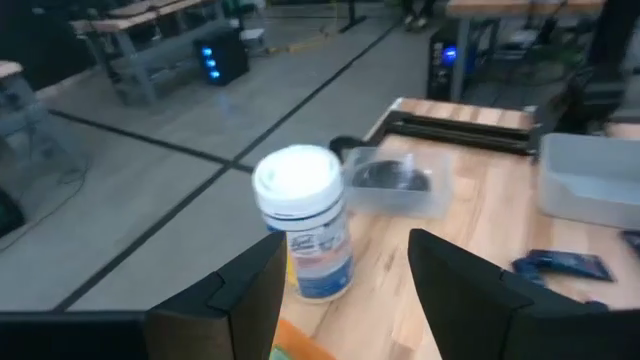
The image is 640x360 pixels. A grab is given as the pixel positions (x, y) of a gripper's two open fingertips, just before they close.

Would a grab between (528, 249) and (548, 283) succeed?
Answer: Yes

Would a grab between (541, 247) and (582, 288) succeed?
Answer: Yes

